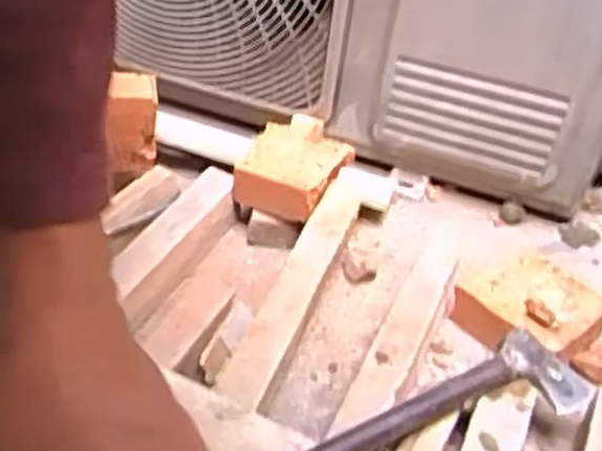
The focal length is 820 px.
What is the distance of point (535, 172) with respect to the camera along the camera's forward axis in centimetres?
92.5

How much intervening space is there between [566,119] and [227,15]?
379 millimetres

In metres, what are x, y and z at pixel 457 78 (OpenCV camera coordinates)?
(0.158, -0.155, 0.898)

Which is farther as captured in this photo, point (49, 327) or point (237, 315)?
point (237, 315)

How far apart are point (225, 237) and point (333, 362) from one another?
0.188 metres

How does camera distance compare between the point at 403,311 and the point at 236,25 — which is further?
the point at 236,25

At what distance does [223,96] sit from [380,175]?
215 mm

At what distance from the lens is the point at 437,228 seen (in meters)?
0.946

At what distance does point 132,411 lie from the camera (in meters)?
0.275

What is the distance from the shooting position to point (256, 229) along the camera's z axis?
894mm

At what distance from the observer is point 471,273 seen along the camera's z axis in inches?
33.72

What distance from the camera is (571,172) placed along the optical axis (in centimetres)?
91.7

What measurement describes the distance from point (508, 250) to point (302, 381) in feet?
0.885

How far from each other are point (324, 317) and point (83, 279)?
574mm

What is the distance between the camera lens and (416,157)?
98.8 cm

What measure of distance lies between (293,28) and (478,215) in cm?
29.7

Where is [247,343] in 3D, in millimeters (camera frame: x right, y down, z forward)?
(-50, 105, 739)

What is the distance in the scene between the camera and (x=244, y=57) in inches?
38.16

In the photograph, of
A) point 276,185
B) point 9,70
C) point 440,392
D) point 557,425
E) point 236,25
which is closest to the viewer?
point 9,70

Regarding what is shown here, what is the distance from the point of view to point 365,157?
39.57 inches

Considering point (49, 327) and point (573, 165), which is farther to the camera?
point (573, 165)

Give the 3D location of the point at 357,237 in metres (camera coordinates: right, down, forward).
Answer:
(0.059, 0.012, 0.940)

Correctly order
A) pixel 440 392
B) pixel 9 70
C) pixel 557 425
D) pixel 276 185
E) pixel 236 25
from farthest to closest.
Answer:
pixel 236 25 → pixel 276 185 → pixel 557 425 → pixel 440 392 → pixel 9 70
